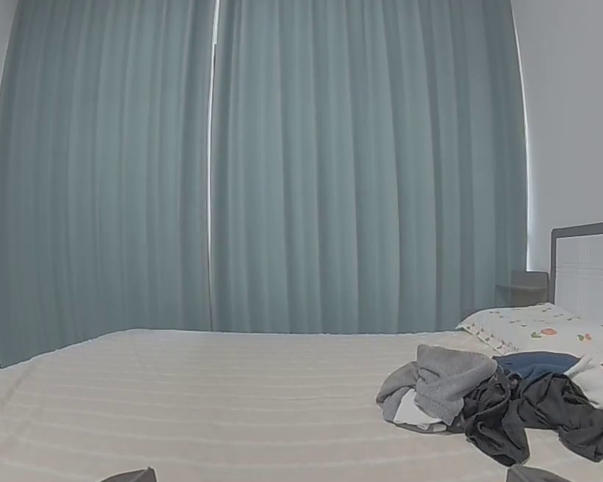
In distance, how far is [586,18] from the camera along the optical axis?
46.91 inches

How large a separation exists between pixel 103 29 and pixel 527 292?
288.6 cm

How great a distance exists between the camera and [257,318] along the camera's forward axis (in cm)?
196.3

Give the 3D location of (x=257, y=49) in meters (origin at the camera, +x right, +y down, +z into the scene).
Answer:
(-0.252, -1.063, 2.027)

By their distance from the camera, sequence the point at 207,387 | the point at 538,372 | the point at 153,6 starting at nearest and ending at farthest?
the point at 538,372 → the point at 207,387 → the point at 153,6

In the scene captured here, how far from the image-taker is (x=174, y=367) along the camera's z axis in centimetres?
108.0

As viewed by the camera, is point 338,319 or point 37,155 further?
point 37,155

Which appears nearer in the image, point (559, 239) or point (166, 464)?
point (166, 464)

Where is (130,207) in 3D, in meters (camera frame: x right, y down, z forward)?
(-0.959, -0.203, 2.063)

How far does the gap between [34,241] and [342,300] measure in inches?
75.92

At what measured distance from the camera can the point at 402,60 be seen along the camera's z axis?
1941 millimetres

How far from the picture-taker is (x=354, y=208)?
1932 mm

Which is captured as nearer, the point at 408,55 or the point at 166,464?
the point at 166,464

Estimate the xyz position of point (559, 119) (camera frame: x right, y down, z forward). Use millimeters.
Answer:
(1151, -580, 1490)

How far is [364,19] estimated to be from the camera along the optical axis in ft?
6.469

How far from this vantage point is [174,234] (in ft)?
6.643

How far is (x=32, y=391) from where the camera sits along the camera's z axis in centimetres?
81.0

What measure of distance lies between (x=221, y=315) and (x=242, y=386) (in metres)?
1.106

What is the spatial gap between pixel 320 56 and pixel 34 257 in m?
2.071

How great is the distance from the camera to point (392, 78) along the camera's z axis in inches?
76.43

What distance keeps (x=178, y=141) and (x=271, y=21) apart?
33.23 inches

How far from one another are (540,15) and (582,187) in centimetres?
95.0

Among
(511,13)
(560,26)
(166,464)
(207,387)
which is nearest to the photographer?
(166,464)
